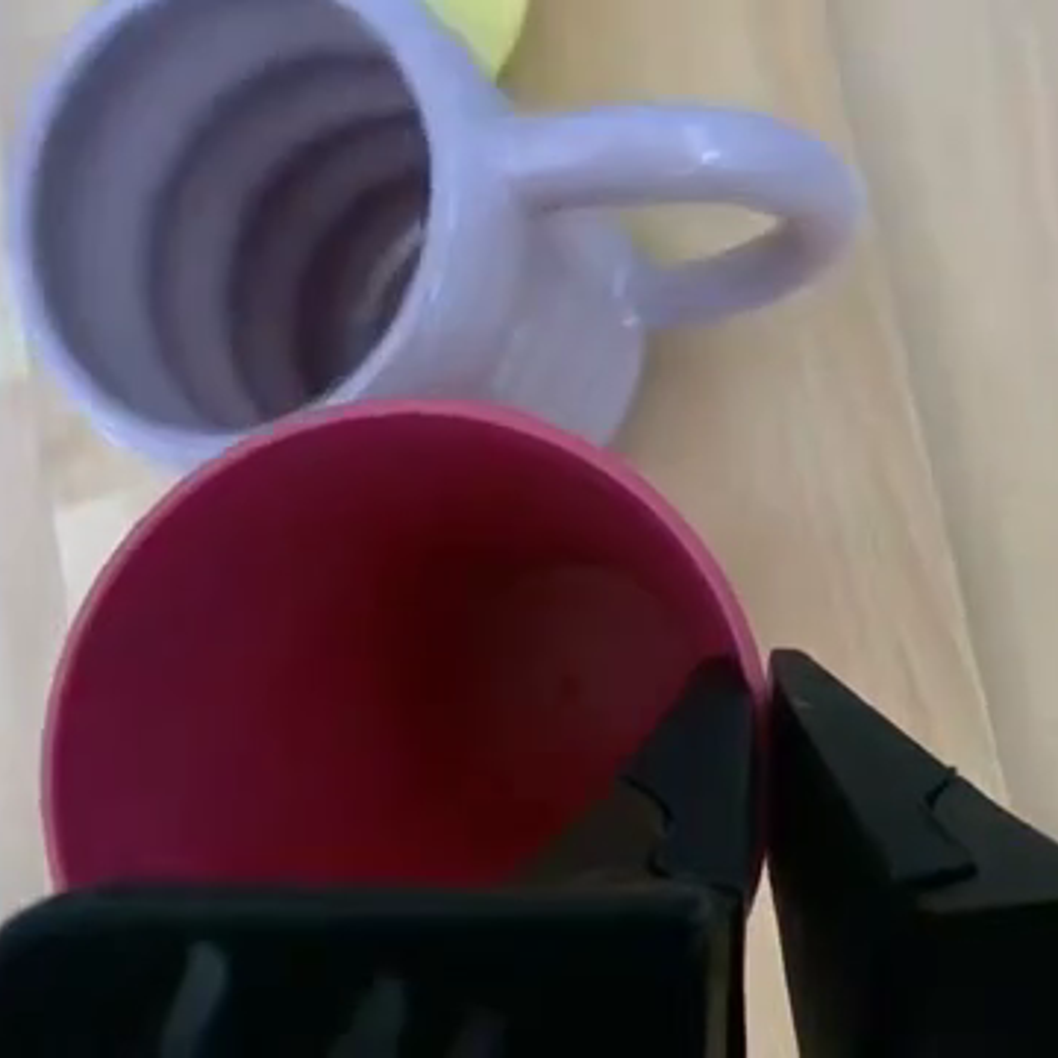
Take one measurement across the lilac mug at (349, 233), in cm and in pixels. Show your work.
True span ≈ 14.4 cm
Edge pixels: (13, 233), (847, 233)
Span in pixels = 847 - 13 = 834 px
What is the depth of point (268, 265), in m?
0.199
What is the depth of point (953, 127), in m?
0.268
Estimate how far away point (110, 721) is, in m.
0.107
